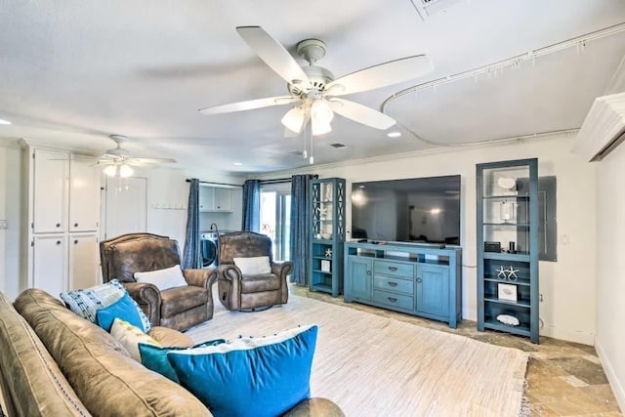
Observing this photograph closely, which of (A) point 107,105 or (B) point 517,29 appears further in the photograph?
(A) point 107,105

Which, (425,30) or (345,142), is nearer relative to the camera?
(425,30)

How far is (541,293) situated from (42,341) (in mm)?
4369

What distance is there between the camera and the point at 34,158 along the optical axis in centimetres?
393

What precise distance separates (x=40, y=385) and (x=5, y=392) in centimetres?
54

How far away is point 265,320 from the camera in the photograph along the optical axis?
3783 millimetres

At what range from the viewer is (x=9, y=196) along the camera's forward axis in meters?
3.96

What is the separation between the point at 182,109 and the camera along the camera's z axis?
8.76 ft

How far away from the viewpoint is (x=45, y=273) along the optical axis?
4047mm

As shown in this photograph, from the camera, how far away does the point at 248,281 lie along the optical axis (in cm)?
411

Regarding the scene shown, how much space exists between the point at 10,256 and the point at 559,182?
22.3 ft

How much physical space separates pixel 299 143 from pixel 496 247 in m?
2.72

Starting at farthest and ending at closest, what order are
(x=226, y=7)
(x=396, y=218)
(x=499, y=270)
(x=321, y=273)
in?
(x=321, y=273), (x=396, y=218), (x=499, y=270), (x=226, y=7)

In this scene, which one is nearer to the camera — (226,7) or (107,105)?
(226,7)

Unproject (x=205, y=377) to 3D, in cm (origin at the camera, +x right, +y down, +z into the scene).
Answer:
(-34, 53, 94)

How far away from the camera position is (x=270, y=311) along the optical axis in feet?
13.6

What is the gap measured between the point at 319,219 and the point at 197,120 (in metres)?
3.00

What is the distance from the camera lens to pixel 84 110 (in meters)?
2.70

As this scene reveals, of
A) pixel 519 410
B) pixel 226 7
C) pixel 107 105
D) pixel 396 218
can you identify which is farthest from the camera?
pixel 396 218

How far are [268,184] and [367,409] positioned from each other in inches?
195

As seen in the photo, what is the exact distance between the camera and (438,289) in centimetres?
375

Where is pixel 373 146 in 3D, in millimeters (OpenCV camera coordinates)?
(832, -839, 4094)

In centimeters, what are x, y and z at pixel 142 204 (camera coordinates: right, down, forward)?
(-304, -7, 535)
